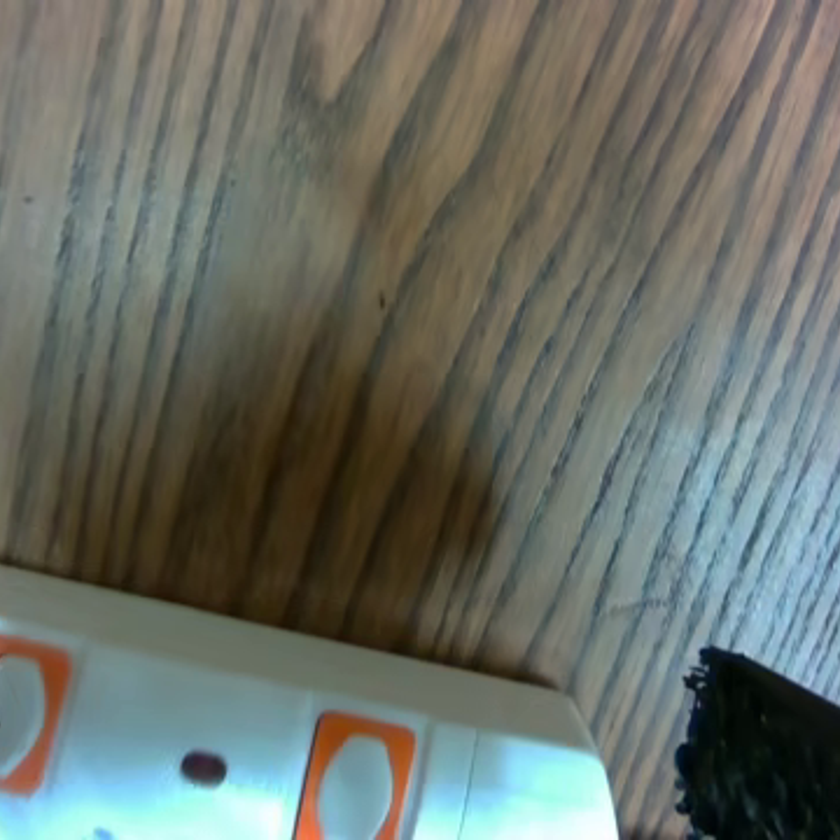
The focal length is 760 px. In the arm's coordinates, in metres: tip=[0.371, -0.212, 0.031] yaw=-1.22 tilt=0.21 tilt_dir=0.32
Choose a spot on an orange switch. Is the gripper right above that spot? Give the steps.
Orange switch: at (360, 759)
Going straight down, the gripper lands at: (335, 569)
Error right in the image: about 0.004 m
Error up in the image: about -0.021 m
Image right, in the arm's axes = (cos(yaw), sin(yaw)) = (cos(-1.22), sin(-1.22)) = (0.344, -0.939)
Image up, in the arm's axes = (-sin(yaw), cos(yaw)) = (0.939, 0.344)
Move = error right * image right + error up * image up = 0.004 * (0.344, -0.939) + (-0.021) * (0.939, 0.344) = (-0.018, -0.011) m
Goal = tip + move = (0.371, -0.212) + (-0.018, -0.011) = (0.353, -0.223) m
Length of the move = sqrt((-0.018)^2 + (-0.011)^2) = 0.021 m
Lined up (within 0.02 m)? 0.021 >= 0.02, so no
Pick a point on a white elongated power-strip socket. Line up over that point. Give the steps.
White elongated power-strip socket: at (199, 724)
Going straight down, the gripper lands at: (335, 569)
Error right in the image: about -0.020 m
Error up in the image: about -0.015 m
Image right, in the arm's axes = (cos(yaw), sin(yaw)) = (cos(-1.22), sin(-1.22)) = (0.344, -0.939)
Image up, in the arm's axes = (-sin(yaw), cos(yaw)) = (0.939, 0.344)
Move = error right * image right + error up * image up = -0.020 * (0.344, -0.939) + (-0.015) * (0.939, 0.344) = (-0.021, 0.014) m
Goal = tip + move = (0.371, -0.212) + (-0.021, 0.014) = (0.350, -0.198) m
Length of the move = sqrt((-0.021)^2 + 0.014^2) = 0.025 m
Lined up already (within 0.02 m)? 0.025 >= 0.02, so no
